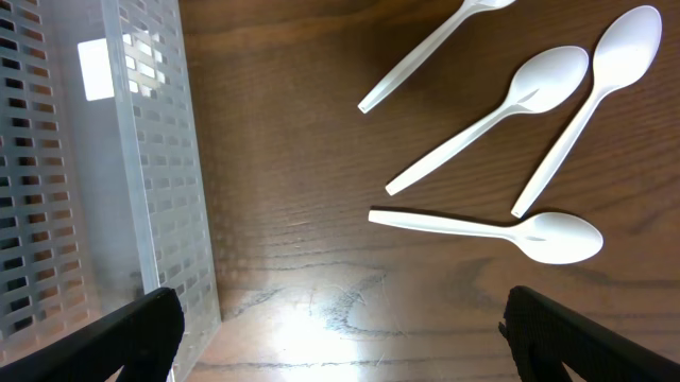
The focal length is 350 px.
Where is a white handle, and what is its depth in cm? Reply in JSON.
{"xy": [556, 157], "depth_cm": 24.2}
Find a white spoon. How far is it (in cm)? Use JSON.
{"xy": [558, 239], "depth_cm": 24.4}
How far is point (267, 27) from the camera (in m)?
0.25
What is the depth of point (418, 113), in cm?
24.9
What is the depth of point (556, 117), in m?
0.24
